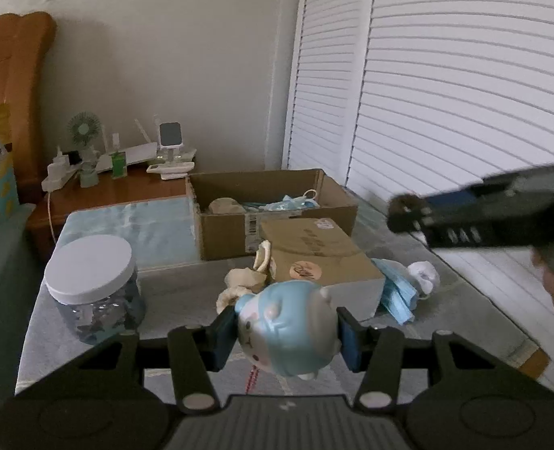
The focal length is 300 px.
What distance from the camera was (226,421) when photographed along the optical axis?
51 mm

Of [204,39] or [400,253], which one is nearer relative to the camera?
[400,253]

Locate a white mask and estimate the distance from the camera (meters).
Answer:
[423, 273], 0.311 meters

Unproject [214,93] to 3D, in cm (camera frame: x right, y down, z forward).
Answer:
(-21.8, -45.7, 96.4)

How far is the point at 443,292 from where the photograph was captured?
34.5 centimetres

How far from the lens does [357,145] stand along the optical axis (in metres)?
0.630

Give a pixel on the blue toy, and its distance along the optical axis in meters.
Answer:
(286, 331), 0.114 meters

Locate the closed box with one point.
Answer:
(318, 253)

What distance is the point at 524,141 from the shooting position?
0.274 metres

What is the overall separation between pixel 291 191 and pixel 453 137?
28.5 cm

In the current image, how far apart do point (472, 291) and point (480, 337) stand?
0.298 ft

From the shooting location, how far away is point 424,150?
0.452 m

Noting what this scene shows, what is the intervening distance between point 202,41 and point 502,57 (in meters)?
0.899

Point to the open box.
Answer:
[225,228]

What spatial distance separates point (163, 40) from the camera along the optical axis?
31.93 inches

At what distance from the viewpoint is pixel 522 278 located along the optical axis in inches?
11.58

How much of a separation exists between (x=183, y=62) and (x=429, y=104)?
80.1 cm

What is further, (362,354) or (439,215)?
(439,215)

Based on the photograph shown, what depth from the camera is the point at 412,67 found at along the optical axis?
1.444 feet

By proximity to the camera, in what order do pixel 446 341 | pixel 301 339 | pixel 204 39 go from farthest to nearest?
pixel 204 39
pixel 301 339
pixel 446 341

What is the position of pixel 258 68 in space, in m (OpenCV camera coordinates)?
(-0.069, -0.560, 0.972)
